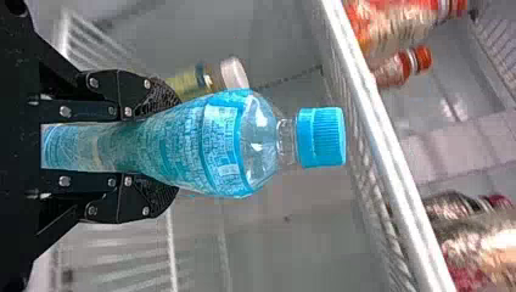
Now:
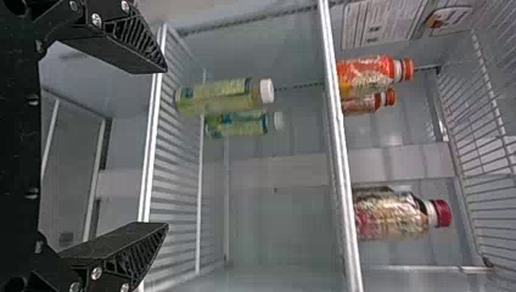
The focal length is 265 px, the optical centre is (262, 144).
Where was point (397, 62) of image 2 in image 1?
out of view
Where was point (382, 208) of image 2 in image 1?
[497, 252]
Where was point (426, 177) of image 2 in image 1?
[495, 164]
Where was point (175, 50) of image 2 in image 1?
[98, 49]
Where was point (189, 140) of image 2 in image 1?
hidden
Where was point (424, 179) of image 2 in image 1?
[491, 168]
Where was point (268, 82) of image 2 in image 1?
[232, 62]
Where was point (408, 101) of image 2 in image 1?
[439, 67]
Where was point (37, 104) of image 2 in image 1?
on the gripper
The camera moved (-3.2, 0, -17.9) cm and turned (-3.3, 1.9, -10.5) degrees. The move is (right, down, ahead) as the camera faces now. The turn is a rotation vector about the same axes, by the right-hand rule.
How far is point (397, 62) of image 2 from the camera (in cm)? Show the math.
Match in image 1: out of view, so can't triangulate
Estimated depth ≈ 43.1 cm
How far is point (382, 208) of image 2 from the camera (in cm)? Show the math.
Match in image 1: (497, 252)
Lens distortion: small
With the camera's turn undone = (497, 252) rotated by (3.3, -1.9, 10.5) degrees = (455, 270)
Parallax in x = 455 - 382 = 73 px
Pixels from centre = 455 - 262 = 193 px
Depth = (focal length * move right - pixels from centre * move ahead) / parallax = (265 * (-3.2) - 193 * (-17.9)) / 73 = (-848 - (-3454.7)) / 73 = 2606.7 / 73 = 35.7 cm
